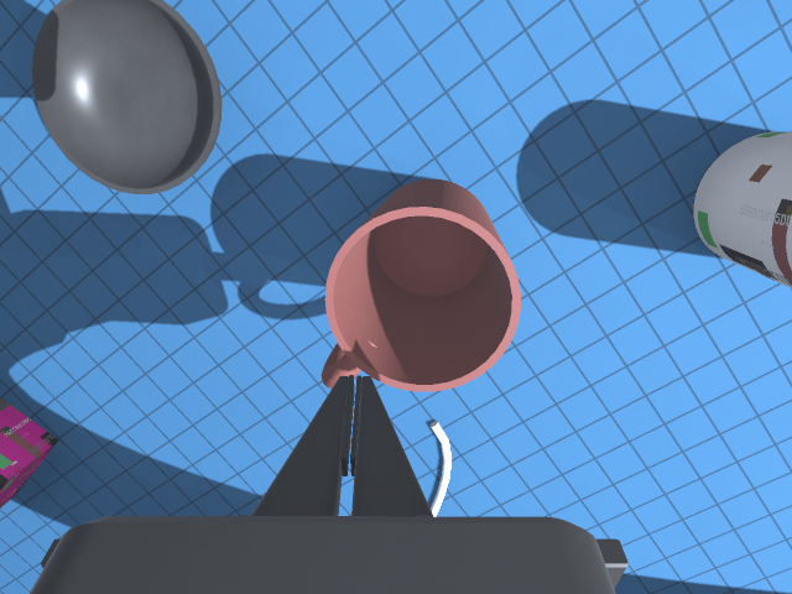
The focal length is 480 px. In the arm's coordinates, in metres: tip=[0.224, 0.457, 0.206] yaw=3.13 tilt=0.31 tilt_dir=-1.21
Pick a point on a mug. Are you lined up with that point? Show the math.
Mug: pixel (422, 292)
Spot straight below the gripper: (397, 270)
Error right in the picture ≈ 0.015 m
Error up in the picture ≈ -0.013 m
Picture right, in the arm's axes = (cos(yaw), sin(yaw)) = (cos(3.13), sin(3.13)) = (-1.000, 0.012)
Picture up, in the arm's axes = (-sin(yaw), cos(yaw)) = (-0.012, -1.000)
Move = error right × picture right + error up × picture up = 0.015 × (-1.000, 0.012) + (-0.013) × (-0.012, -1.000) = (-0.015, 0.013) m
Target = tip + move = (0.224, 0.457) + (-0.015, 0.013) = (0.209, 0.470) m
Length of the move = √((-0.015)² + 0.013²) = 0.01985 m
Lined up (within 0.02 m)? 0.01985 < 0.02, so yes
